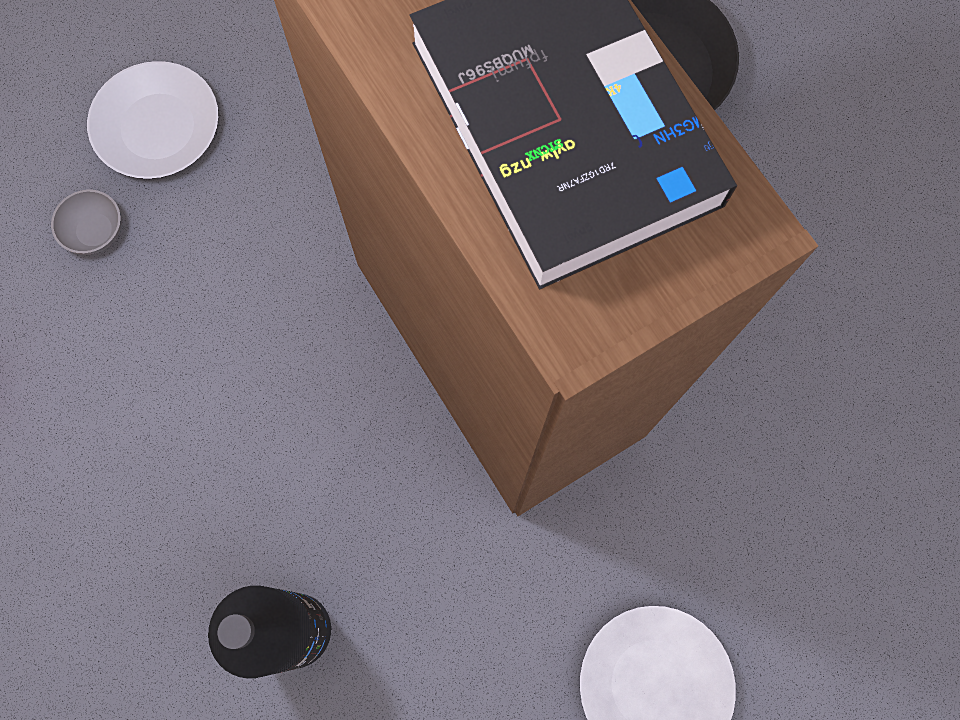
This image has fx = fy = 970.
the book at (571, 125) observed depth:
0.61 m
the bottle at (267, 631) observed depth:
0.91 m
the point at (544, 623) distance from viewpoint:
1.18 m
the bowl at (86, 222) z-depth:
1.31 m
